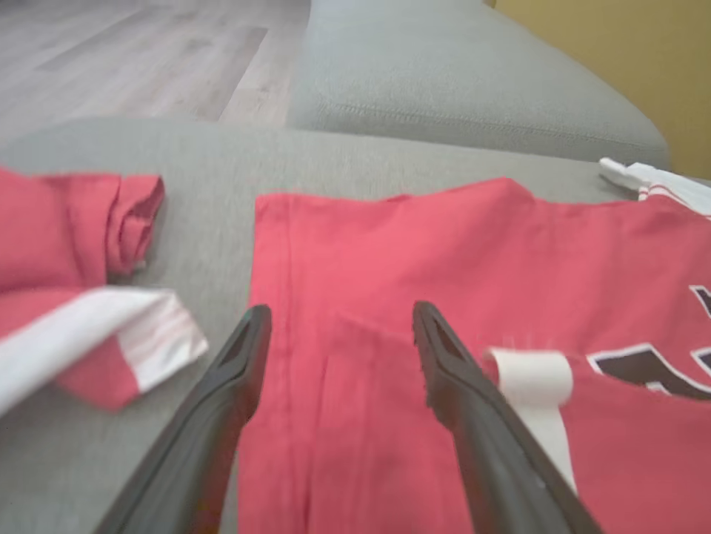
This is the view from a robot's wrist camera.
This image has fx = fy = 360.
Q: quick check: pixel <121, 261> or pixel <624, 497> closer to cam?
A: pixel <624, 497>
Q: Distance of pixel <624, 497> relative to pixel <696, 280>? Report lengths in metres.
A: about 0.139 m
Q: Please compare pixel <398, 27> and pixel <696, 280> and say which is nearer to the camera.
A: pixel <696, 280>
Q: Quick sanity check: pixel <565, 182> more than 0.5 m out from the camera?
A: no
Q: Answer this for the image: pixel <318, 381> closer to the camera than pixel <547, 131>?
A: yes
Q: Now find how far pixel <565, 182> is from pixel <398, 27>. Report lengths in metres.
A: about 0.527 m
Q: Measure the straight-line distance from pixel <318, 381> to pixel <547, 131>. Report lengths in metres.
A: about 0.497 m
